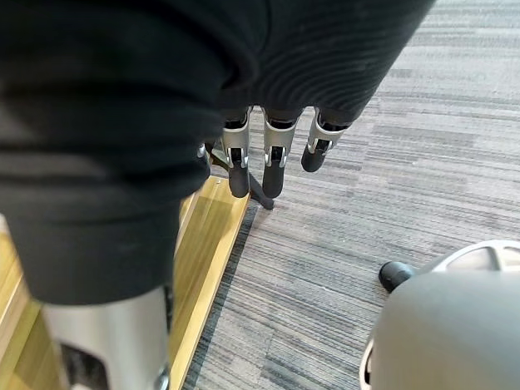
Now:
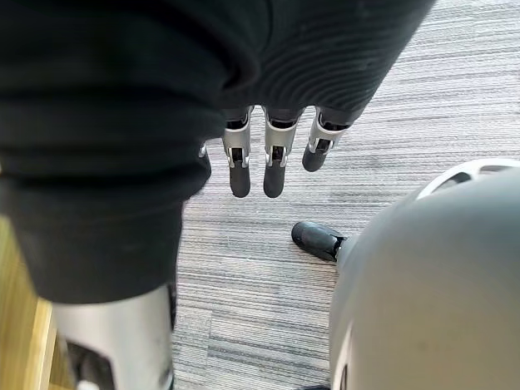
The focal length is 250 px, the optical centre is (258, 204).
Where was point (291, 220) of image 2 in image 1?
[382, 260]
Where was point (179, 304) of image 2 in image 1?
[240, 313]
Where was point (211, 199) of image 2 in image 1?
[295, 217]
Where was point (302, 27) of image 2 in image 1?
on the gripper
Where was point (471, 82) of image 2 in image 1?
out of view
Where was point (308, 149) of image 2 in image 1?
on the gripper
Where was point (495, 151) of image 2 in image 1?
out of view
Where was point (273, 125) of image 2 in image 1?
on the gripper
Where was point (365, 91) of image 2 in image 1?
on the gripper
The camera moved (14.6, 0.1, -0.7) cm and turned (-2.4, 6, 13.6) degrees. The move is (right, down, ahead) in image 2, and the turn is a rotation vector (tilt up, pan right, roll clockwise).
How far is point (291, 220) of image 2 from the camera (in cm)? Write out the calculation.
Match in image 1: (382, 260)
Lens distortion: small
With the camera's turn undone = (382, 260) rotated by (2.4, -6, -13.6) degrees = (358, 221)
Disparity in x = 358 - 291 = 67 px
Pixels from centre = 358 - 258 = 100 px
Depth = (focal length * move right - pixels from centre * move ahead) / disparity = (250 * 14.6 - 100 * (-0.7)) / 67 = (3650 - (-70)) / 67 = 3720 / 67 = 55.5 cm
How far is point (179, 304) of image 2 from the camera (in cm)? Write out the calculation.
Match in image 1: (240, 313)
Lens distortion: small
With the camera's turn undone = (240, 313) rotated by (2.4, -6, -13.6) degrees = (239, 306)
Disparity in x = 239 - 179 = 60 px
Pixels from centre = 239 - 258 = -19 px
Depth = (focal length * move right - pixels from centre * move ahead) / disparity = (250 * 14.6 - (-19) * (-0.7)) / 60 = (3650 - 13.3) / 60 = 3636.7 / 60 = 60.6 cm
